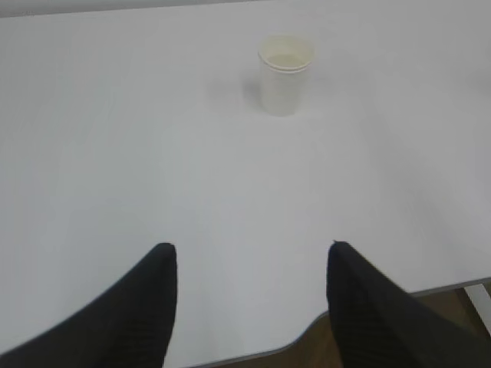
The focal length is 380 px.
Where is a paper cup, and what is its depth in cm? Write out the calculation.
Pixel: (285, 55)
Edges: (286, 35), (286, 115)
Span in the image = 115 - 35 = 80 px
True span ≈ 10.0 cm
Depth = focal length · true span / span in the image = 380 · 10.0 / 80 = 47.5 cm
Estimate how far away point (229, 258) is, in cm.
37.3
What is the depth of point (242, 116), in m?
0.500
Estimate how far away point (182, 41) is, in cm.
59.6
